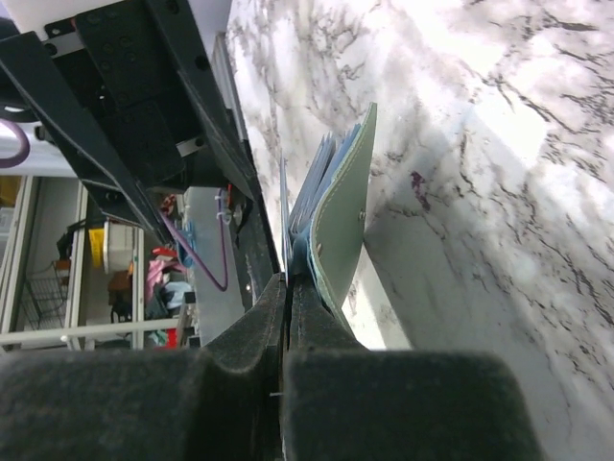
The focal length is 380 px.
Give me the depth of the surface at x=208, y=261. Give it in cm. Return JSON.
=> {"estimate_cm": 75.6}
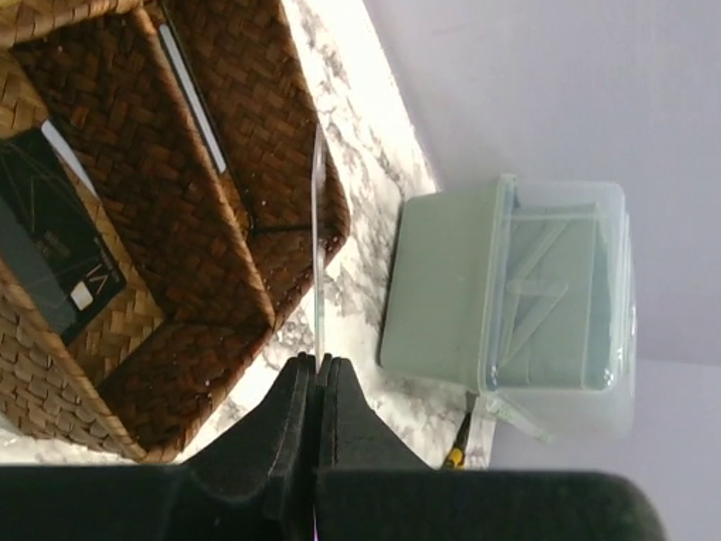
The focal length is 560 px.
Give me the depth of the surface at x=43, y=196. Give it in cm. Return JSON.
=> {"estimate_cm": 24.5}
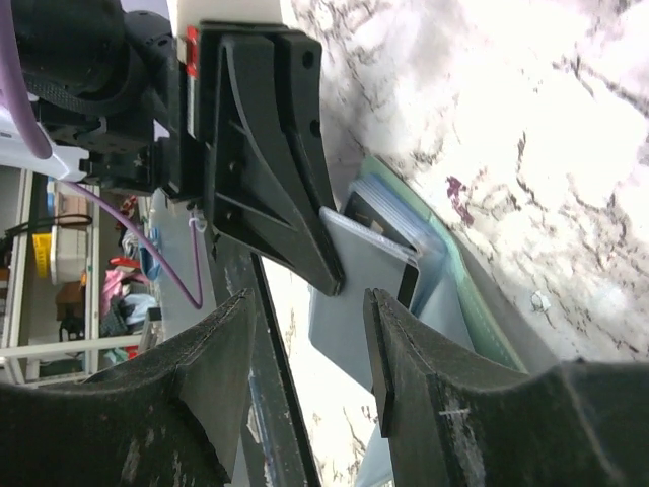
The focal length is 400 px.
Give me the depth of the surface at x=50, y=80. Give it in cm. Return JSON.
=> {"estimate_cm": 20.7}
